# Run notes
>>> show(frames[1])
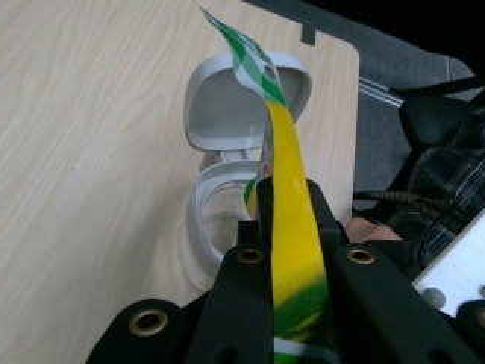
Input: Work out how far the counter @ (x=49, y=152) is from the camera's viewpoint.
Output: about 31.0 centimetres
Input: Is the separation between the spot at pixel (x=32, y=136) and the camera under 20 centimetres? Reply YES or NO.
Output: NO
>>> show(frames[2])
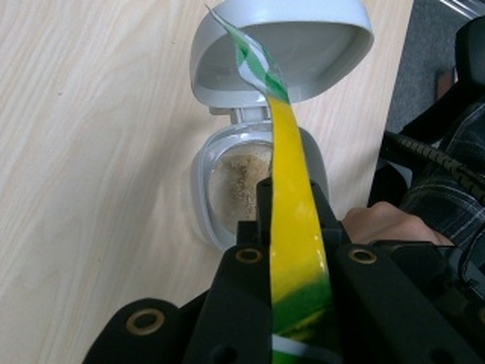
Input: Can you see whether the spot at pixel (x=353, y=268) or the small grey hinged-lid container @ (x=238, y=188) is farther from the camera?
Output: the small grey hinged-lid container @ (x=238, y=188)
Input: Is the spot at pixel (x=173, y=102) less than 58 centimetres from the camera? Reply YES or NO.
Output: YES
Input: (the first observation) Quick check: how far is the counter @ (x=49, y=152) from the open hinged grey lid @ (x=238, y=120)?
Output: about 20.0 centimetres
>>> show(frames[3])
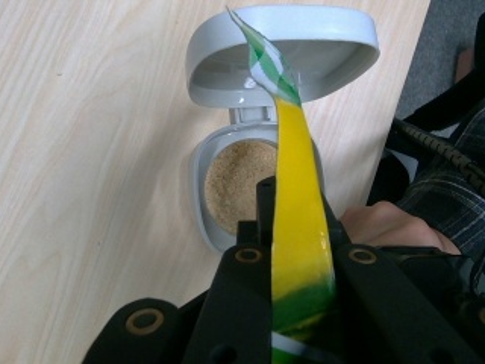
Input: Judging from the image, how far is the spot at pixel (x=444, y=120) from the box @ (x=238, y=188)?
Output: about 44.5 centimetres
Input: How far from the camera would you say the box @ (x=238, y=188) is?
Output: about 20.0 centimetres
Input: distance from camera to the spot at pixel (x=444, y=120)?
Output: about 49.6 centimetres
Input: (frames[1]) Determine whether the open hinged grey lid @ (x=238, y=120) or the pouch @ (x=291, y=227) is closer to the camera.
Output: the pouch
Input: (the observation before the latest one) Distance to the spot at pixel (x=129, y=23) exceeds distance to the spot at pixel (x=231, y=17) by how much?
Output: about 17.7 centimetres
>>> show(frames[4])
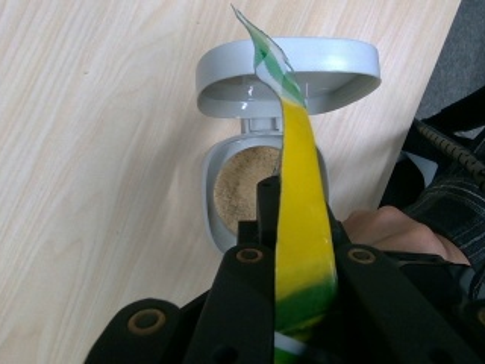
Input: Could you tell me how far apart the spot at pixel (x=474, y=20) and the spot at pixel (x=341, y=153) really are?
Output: about 110.4 centimetres
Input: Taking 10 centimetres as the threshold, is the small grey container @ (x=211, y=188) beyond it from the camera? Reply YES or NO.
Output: YES
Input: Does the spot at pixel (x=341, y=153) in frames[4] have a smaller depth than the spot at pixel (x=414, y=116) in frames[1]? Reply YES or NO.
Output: YES
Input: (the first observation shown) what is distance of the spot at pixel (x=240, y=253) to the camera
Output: about 7.6 centimetres
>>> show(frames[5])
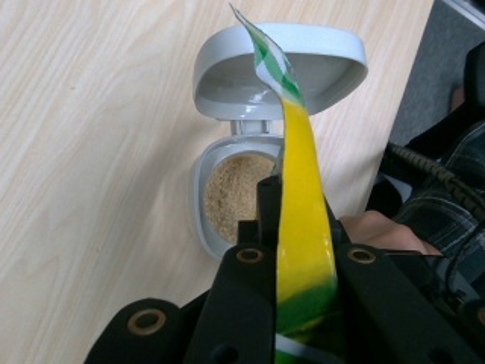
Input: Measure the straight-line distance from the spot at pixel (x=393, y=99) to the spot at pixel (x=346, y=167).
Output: about 9.5 centimetres
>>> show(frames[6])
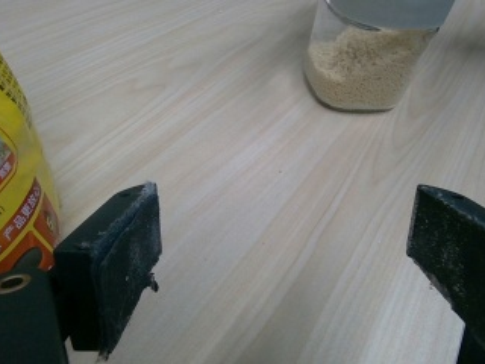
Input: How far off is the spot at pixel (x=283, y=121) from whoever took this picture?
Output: about 23.7 centimetres
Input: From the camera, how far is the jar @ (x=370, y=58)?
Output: about 21.3 centimetres
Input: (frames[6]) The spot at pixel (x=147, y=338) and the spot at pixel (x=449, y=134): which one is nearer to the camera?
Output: the spot at pixel (x=147, y=338)
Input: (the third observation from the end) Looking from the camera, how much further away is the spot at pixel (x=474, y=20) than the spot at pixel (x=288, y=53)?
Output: about 94.1 centimetres
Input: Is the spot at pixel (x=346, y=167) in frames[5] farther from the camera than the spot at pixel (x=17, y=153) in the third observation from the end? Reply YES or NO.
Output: YES
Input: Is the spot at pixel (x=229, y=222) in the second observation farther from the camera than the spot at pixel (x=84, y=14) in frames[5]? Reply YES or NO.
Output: NO
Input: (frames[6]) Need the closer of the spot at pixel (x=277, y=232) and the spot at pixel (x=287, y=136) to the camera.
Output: the spot at pixel (x=277, y=232)
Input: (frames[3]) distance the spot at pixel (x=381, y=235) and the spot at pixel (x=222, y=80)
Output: about 13.3 centimetres
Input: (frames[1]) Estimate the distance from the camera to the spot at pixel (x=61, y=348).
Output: about 24.6 centimetres
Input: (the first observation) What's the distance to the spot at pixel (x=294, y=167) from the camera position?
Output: about 8.9 centimetres
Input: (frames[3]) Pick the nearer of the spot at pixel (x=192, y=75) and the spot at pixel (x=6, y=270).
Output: the spot at pixel (x=192, y=75)
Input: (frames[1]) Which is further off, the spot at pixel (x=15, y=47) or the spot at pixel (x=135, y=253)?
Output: the spot at pixel (x=15, y=47)
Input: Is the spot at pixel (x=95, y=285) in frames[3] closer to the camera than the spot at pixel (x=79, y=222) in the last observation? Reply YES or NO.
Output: NO
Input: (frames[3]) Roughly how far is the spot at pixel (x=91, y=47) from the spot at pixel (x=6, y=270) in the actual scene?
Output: about 17.7 centimetres
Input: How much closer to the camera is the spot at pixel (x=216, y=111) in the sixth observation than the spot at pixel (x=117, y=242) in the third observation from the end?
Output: 3.8 centimetres
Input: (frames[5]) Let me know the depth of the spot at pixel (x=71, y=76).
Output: about 27.0 centimetres
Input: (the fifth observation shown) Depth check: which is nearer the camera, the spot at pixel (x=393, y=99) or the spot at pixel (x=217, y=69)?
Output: the spot at pixel (x=217, y=69)
